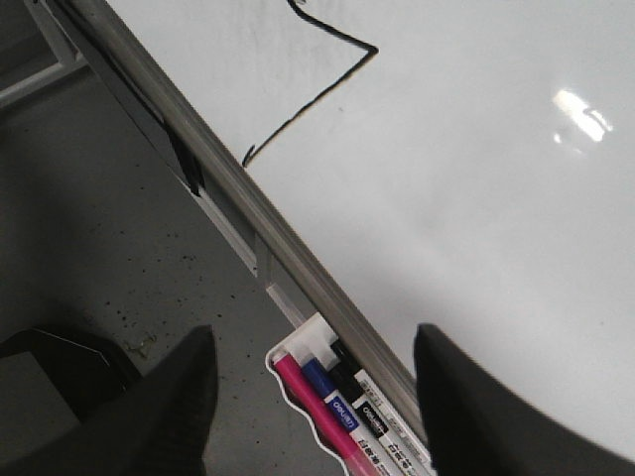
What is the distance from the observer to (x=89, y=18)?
0.311 meters

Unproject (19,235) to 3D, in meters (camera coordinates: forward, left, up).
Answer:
(1.098, 0.677, -0.018)

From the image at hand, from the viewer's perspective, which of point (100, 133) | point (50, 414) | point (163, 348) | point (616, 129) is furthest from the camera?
point (100, 133)

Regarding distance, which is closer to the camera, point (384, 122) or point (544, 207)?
point (544, 207)

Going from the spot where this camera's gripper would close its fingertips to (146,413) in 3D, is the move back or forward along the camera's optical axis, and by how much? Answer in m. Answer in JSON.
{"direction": "back", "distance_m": 0.041}

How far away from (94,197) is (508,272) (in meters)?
1.117

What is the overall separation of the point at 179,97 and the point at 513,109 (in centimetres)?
19.2

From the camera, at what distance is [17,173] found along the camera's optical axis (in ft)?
3.764

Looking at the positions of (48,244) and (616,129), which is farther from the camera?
(48,244)

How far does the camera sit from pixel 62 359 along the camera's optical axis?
882 millimetres

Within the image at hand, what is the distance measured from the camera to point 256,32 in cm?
25.4

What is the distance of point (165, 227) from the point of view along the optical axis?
1131 millimetres

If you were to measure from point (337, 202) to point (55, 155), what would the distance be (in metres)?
1.132

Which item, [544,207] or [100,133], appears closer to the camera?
[544,207]

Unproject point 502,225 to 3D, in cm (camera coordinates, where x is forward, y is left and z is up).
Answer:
(20.9, -7.7, 0.1)

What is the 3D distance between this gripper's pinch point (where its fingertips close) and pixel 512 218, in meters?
0.124

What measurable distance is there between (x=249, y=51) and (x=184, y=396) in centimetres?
21.3

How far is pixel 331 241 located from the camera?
0.851 ft

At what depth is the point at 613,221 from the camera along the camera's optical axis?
18.6 centimetres

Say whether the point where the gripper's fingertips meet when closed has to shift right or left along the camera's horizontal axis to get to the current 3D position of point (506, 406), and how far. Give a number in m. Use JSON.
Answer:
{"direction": "right", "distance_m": 0.029}

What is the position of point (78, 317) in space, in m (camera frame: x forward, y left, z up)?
(1.042, 0.516, -0.192)

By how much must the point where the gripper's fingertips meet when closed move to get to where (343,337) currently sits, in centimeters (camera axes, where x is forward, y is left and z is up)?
(14.6, -1.1, -2.8)

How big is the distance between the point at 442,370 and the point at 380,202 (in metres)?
0.149

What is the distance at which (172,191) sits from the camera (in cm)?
116.3

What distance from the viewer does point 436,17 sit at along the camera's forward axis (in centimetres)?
20.4

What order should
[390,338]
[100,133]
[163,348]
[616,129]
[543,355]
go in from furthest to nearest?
[100,133], [163,348], [390,338], [543,355], [616,129]

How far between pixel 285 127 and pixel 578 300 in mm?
161
